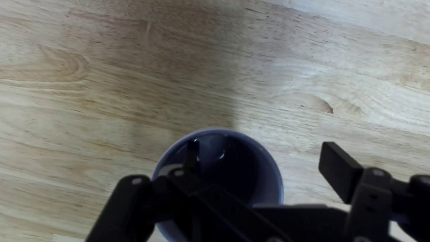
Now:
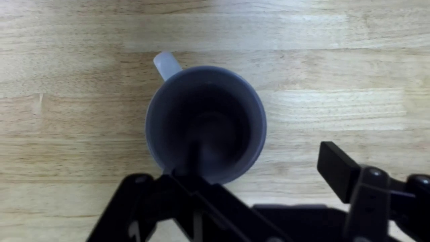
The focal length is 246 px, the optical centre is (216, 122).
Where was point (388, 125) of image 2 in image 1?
out of view
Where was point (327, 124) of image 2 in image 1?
out of view
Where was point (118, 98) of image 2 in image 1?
[234, 50]
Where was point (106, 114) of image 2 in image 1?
[218, 65]
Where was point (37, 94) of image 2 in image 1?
[145, 22]
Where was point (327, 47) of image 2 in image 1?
out of view
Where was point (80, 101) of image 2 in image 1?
[192, 43]
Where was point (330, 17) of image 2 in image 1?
out of view
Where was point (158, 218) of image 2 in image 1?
on the gripper
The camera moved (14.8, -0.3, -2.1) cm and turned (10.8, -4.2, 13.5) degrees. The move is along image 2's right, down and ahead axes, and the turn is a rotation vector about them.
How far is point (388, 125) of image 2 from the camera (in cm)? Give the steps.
Same point in image 1: out of view, so can't triangulate
Depth by eye ≈ 29.4 cm
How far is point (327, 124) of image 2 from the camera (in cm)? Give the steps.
Same point in image 1: out of view, so can't triangulate
Depth by eye ≈ 29.6 cm
